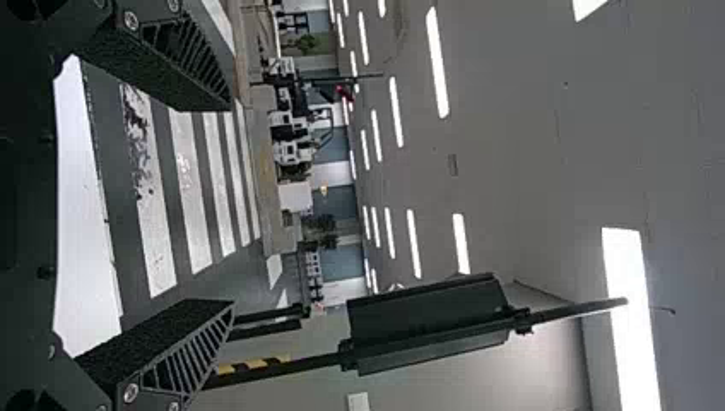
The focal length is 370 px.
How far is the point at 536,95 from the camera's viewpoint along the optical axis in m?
2.61

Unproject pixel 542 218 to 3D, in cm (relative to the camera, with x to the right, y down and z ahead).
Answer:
(128.5, 10.7, 272.7)

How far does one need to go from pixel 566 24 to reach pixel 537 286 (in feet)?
6.14

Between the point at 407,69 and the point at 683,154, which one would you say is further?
the point at 407,69

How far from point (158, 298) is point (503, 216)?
2.78 meters

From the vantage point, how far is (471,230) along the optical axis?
412.1cm

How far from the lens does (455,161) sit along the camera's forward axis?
4291mm

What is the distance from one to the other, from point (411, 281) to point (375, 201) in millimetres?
3543

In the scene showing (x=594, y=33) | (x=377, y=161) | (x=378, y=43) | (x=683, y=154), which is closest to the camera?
(x=683, y=154)

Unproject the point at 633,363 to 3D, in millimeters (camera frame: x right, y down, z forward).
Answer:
(1463, 883, 2031)

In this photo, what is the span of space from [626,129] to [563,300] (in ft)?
4.22

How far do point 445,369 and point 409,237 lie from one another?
475.8 centimetres

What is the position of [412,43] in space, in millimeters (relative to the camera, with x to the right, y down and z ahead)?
(647, -2325, 5377)

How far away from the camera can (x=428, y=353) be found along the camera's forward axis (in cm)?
168.7

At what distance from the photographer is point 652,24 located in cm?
166.0

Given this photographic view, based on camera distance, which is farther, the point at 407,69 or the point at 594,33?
the point at 407,69

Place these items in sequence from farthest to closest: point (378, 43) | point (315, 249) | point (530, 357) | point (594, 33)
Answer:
point (315, 249), point (378, 43), point (530, 357), point (594, 33)

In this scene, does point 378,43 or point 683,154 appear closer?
point 683,154

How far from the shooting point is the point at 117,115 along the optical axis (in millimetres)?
2183

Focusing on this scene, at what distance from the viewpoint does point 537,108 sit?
2614 mm

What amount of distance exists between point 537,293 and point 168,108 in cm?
326.0

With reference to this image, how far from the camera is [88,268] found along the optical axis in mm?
568

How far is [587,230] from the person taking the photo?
2274mm
